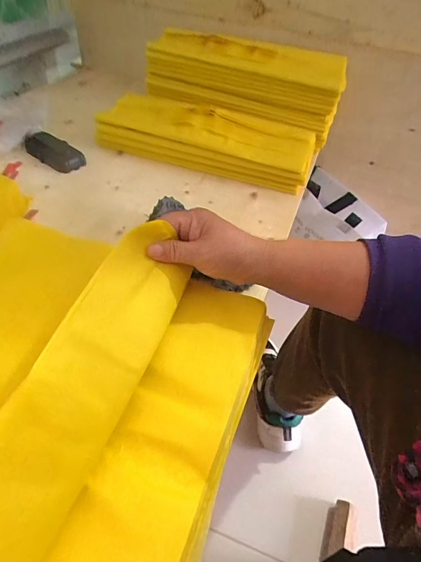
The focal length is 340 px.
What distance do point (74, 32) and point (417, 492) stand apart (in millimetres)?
1109

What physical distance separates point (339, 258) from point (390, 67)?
1.900 ft

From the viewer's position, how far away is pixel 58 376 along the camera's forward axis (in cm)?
22.3

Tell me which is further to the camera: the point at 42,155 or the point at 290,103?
the point at 290,103

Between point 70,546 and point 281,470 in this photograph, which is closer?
point 70,546

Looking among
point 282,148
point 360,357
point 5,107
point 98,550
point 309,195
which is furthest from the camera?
point 309,195

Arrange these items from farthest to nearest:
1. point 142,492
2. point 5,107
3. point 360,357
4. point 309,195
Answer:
point 309,195, point 5,107, point 360,357, point 142,492

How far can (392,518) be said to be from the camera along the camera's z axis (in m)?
0.325

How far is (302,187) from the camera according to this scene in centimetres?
55.2

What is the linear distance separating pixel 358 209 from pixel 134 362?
2.519ft

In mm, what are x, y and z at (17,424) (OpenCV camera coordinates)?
(-112, 84, 199)

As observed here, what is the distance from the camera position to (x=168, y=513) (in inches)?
9.23

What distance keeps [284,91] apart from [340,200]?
32.6 centimetres

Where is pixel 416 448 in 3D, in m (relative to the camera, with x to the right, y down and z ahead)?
(0.190, 0.154, 0.315)

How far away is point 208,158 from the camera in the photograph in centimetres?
57.4

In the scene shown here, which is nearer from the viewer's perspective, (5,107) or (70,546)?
(70,546)

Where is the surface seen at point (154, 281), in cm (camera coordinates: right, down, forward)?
(-5.2, 0.1, 31.9)

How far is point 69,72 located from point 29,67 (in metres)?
0.141

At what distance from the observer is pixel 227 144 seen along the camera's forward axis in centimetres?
56.3

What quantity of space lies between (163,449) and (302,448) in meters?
0.521

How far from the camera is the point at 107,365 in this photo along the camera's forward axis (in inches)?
9.96

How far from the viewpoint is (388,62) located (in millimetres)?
676

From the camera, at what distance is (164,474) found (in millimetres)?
249
